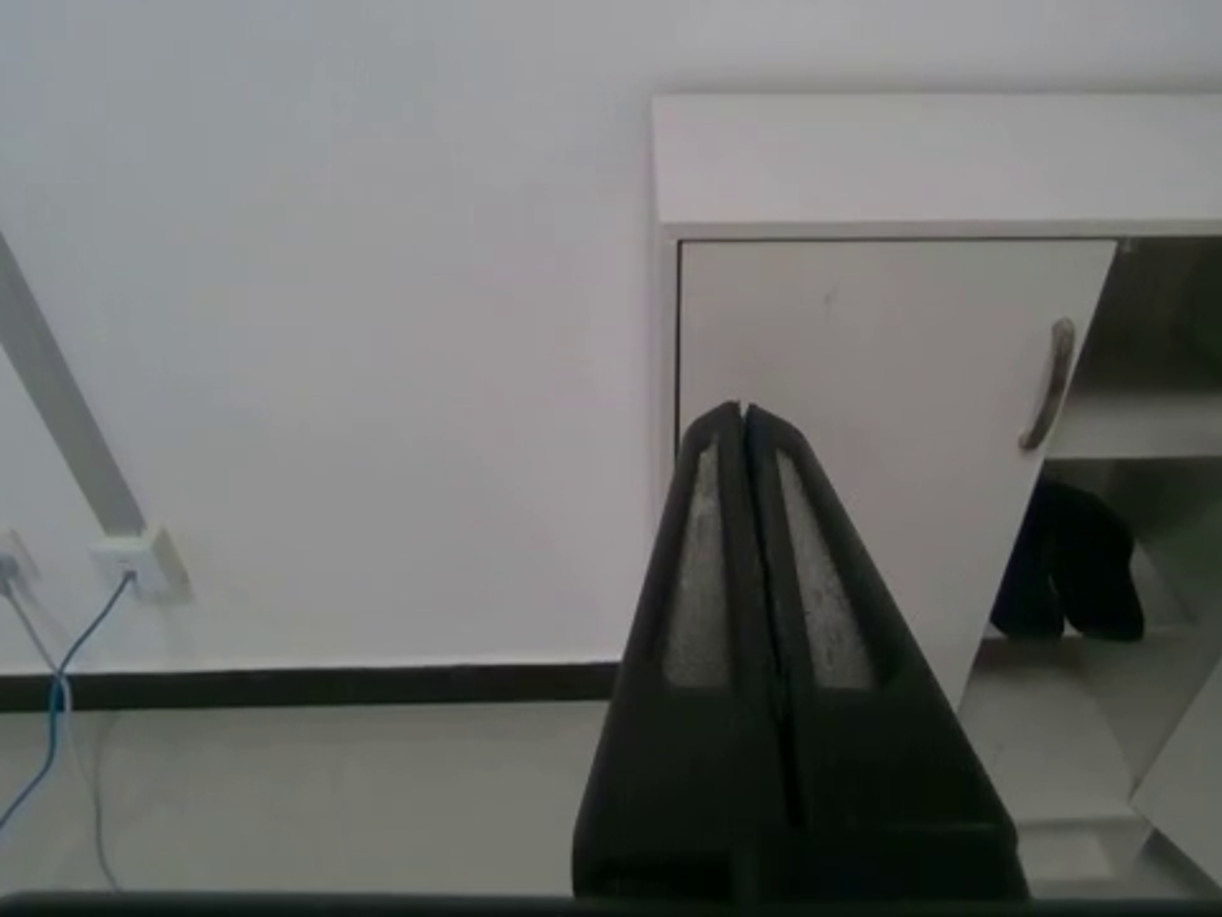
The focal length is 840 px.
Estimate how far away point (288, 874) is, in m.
0.86
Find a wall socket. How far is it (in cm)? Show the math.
Location: (143, 556)
Edge pixels: (105, 578), (179, 561)
Size in pixels = sqrt((179 - 105)^2 + (578 - 561)^2) = 76 px
Actual size ≈ 7.7 cm
Depth = focal length * actual size / size in pixels = 840 * 7.7 / 76 = 85.1 cm
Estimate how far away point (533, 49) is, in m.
0.58
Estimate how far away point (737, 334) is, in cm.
42.9
